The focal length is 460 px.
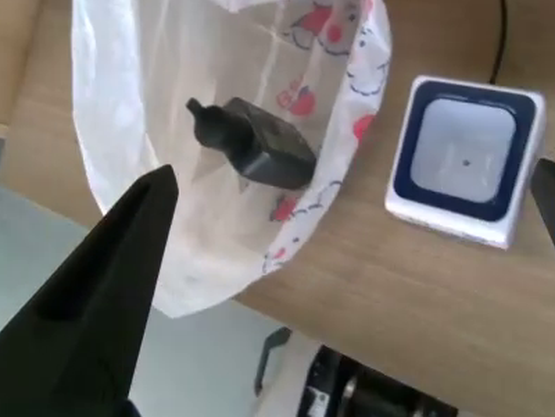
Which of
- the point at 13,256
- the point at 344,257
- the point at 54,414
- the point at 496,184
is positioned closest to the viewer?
the point at 54,414

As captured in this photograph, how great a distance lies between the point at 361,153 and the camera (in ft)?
1.348

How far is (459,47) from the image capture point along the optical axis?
375 millimetres

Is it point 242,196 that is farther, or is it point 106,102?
point 242,196

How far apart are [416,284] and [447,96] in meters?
0.155

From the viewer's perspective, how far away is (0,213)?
1895mm

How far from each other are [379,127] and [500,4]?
0.462 ft

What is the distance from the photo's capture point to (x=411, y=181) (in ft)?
1.067

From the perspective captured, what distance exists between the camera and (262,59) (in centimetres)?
47.4

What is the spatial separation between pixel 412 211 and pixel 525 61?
15.8 centimetres

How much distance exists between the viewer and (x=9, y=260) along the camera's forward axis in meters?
1.836

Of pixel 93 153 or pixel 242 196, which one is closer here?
pixel 93 153

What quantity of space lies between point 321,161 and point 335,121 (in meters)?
0.032

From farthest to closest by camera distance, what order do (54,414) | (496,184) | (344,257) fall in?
(344,257), (496,184), (54,414)

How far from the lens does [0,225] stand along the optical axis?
188.6 cm

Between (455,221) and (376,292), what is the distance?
109 millimetres

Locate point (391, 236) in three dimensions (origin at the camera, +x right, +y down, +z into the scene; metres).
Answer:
(0.100, 0.025, 0.388)

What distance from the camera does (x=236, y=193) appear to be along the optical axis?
0.456 metres

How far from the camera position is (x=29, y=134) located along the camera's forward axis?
63.9cm

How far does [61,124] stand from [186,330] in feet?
3.015

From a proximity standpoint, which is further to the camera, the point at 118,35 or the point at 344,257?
the point at 344,257

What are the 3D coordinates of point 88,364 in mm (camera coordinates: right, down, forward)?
(-31, 26, 78)

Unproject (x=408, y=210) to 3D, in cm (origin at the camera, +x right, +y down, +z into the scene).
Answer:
(9.6, 0.1, 32.7)
